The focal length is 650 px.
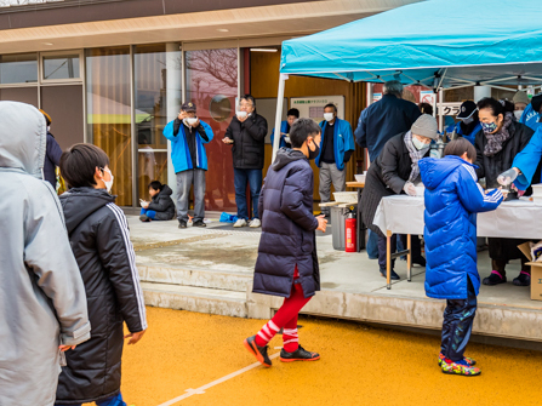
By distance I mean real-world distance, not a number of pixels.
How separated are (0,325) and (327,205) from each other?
198 inches

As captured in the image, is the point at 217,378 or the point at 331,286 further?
the point at 331,286

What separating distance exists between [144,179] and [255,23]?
361cm

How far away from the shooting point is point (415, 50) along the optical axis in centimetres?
504

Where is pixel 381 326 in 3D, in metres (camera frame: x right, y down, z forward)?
(0.92, 1.03, 5.38)

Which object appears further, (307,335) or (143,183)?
(143,183)

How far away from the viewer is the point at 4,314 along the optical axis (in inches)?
101

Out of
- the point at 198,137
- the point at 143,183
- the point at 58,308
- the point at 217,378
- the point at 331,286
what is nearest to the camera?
the point at 58,308

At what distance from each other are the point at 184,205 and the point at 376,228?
4.54 meters

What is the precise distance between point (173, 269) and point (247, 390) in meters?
2.73

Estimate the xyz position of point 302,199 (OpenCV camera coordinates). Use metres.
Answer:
(0.22, -0.02, 4.31)

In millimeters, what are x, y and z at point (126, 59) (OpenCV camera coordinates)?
(-2304, -2380, 11448)

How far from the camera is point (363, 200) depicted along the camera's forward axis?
6.00 meters

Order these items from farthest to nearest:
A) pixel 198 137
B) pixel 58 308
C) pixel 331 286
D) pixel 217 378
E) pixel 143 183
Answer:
pixel 143 183 > pixel 198 137 > pixel 331 286 > pixel 217 378 > pixel 58 308

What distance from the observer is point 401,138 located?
5.60 m

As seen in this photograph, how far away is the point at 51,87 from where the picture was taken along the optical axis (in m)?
12.5

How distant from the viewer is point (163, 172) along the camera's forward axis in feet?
36.7

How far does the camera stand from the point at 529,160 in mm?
5334

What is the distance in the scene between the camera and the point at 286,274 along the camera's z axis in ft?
14.4

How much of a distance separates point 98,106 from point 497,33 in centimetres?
848

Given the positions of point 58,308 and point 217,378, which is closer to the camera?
point 58,308

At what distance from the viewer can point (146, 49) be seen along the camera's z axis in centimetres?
1119

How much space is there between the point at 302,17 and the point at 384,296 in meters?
4.71
